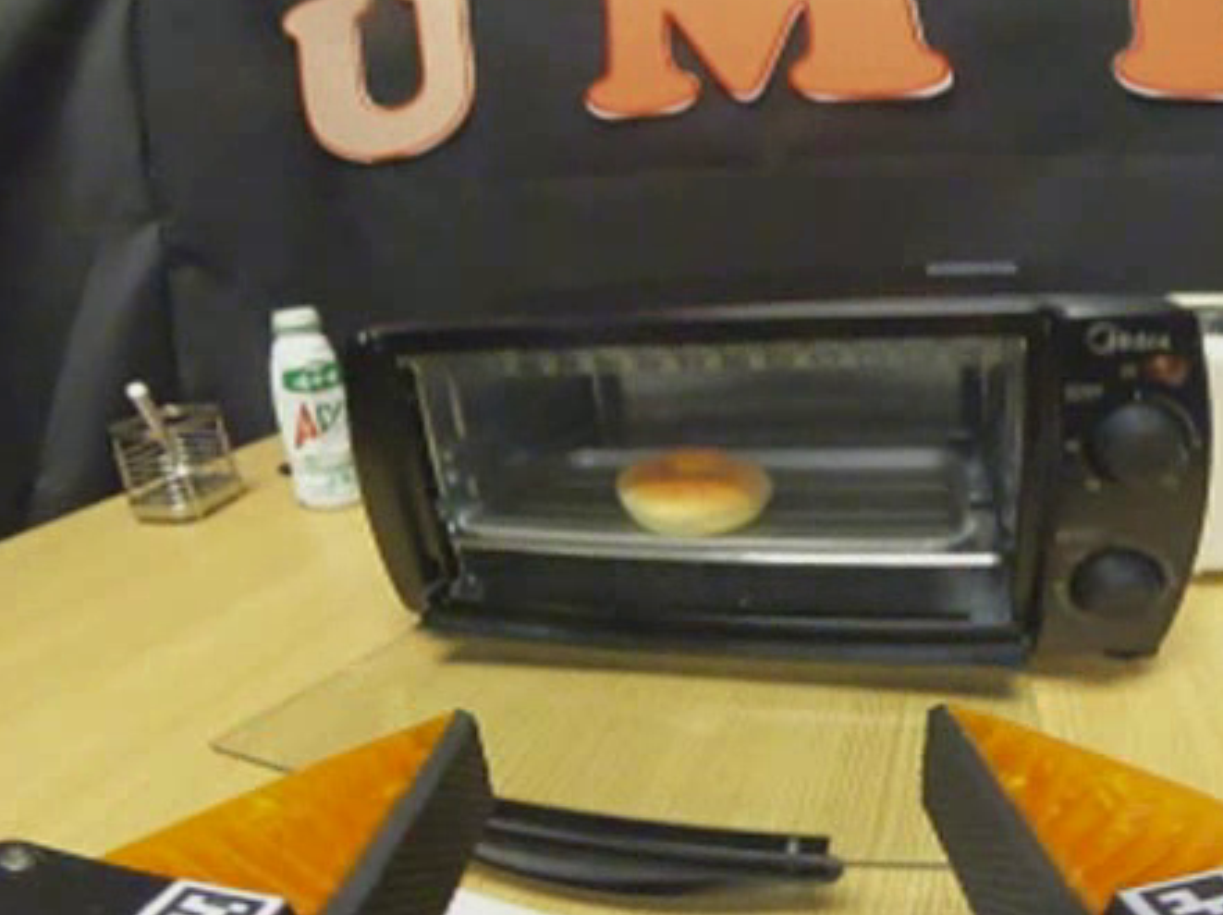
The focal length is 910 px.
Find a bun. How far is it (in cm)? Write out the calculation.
Location: (689, 492)
Endpoints: (617, 492), (772, 492)
Size in the image = 772 - 617 = 155 px
Actual size: about 6.9 cm
Depth = focal length * actual size / size in the image = 910 * 6.9 / 155 = 40.5 cm
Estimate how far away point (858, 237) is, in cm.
86.1
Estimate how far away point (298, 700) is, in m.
0.35
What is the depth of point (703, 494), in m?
0.39
